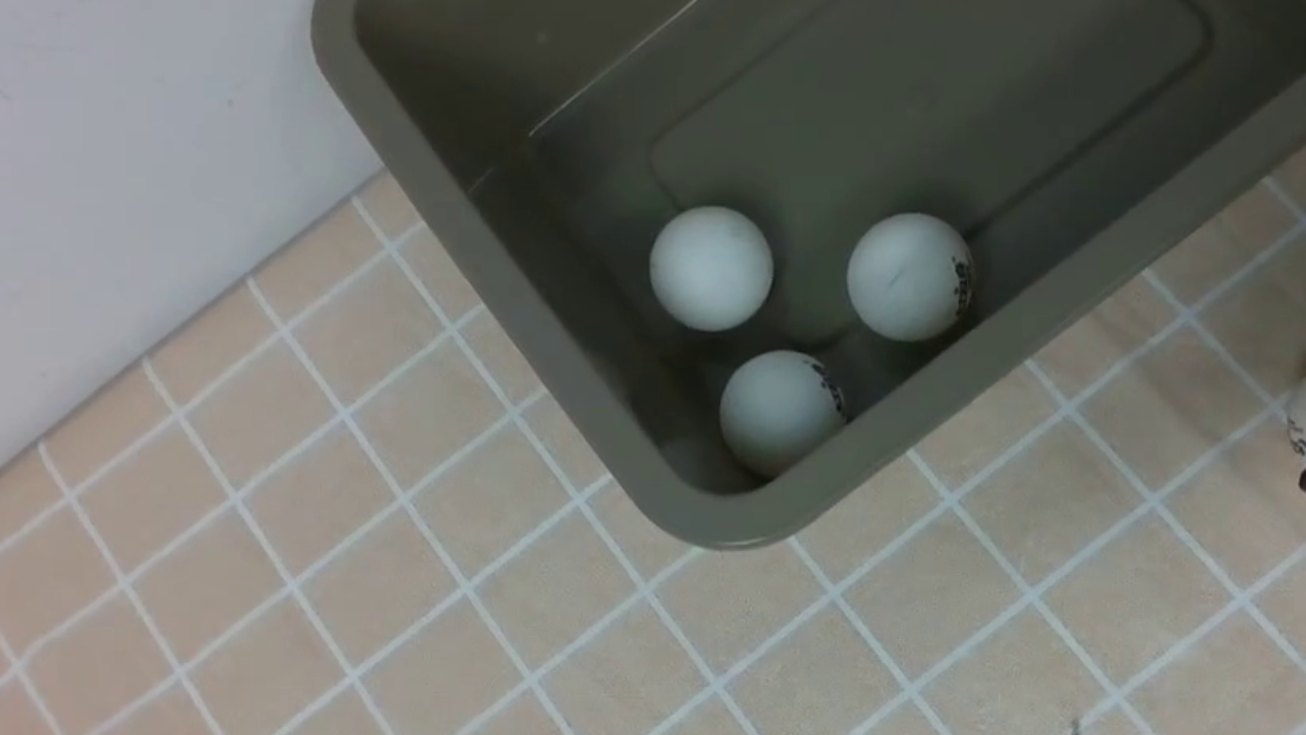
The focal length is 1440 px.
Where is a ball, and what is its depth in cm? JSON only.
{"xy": [908, 265], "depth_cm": 44.2}
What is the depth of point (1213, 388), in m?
0.453
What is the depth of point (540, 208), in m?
0.494
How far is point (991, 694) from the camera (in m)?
0.444
